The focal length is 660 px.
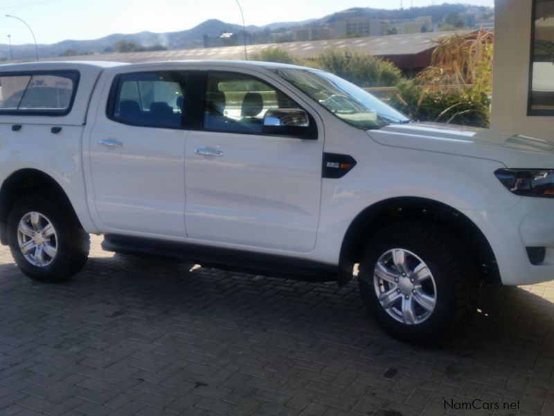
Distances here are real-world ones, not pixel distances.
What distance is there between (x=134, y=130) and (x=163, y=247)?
106 centimetres

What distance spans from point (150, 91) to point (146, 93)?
0.05 m

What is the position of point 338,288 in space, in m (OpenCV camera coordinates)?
(0.57, 0.75, 6.19)

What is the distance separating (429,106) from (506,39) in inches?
187

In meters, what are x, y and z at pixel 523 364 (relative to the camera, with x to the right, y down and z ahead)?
(1.64, 1.04, 4.42)

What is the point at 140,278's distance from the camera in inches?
263

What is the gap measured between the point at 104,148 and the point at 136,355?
2.05 meters

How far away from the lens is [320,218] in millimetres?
4949

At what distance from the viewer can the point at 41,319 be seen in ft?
18.2

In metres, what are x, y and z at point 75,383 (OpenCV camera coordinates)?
(-1.32, 1.14, 4.33)

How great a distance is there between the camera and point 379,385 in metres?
4.18

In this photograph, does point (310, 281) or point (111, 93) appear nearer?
point (310, 281)

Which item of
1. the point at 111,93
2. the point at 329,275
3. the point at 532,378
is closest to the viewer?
the point at 532,378

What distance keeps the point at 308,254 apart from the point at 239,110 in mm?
1334

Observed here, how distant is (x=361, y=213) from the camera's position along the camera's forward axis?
477 cm

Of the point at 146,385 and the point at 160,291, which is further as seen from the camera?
the point at 160,291

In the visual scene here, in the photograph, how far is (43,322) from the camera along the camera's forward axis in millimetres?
5453

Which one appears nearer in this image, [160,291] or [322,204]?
[322,204]

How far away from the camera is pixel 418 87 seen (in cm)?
1538

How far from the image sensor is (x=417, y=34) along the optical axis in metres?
54.2

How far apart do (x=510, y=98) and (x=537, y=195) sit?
5.82 m

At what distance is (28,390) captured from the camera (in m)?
4.26

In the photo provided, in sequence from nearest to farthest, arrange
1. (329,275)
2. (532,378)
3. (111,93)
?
(532,378)
(329,275)
(111,93)
